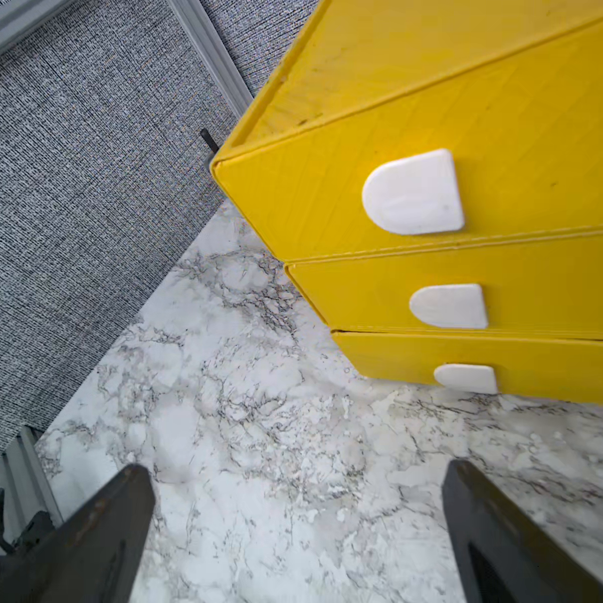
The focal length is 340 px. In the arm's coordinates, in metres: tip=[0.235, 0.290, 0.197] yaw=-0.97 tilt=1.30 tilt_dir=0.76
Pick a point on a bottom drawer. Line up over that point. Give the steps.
Bottom drawer: pixel (565, 369)
Spot straight below the gripper: (446, 585)
Offset right in the picture: about 0.104 m
Offset up in the picture: about 0.079 m
Picture right, in the arm's axes = (cos(yaw), sin(yaw)) = (cos(-0.97), sin(-0.97)) = (0.565, -0.825)
Picture up, in the arm's axes = (-sin(yaw), cos(yaw)) = (0.825, 0.565)
Move = offset right * picture right + offset up * picture up = 0.104 * (0.565, -0.825) + 0.079 * (0.825, 0.565) = (0.124, -0.041) m
New position = tip + move = (0.235, 0.290) + (0.124, -0.041) = (0.359, 0.249) m
Length of the move = sqrt(0.124^2 + (-0.041)^2) = 0.131 m
Lined up already (within 0.02 m)? 0.131 >= 0.02, so no
